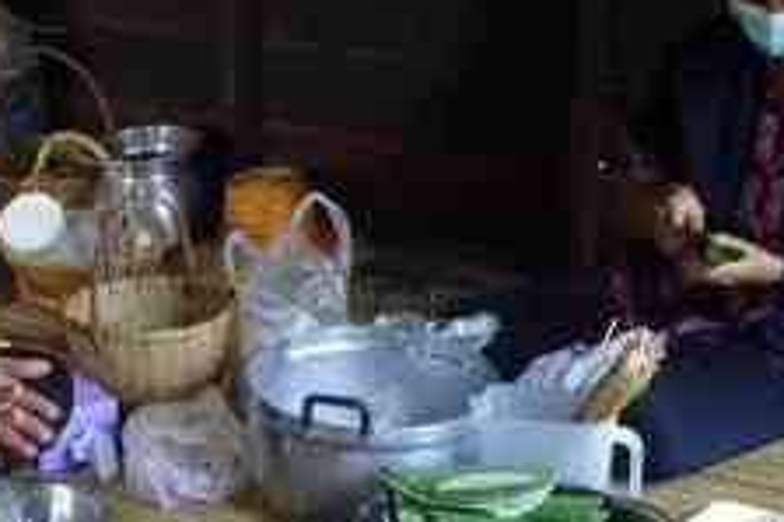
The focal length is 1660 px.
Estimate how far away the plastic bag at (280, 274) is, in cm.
270.1
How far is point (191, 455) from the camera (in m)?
2.408
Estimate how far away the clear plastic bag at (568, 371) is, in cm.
218.0
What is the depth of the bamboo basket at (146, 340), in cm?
259.4
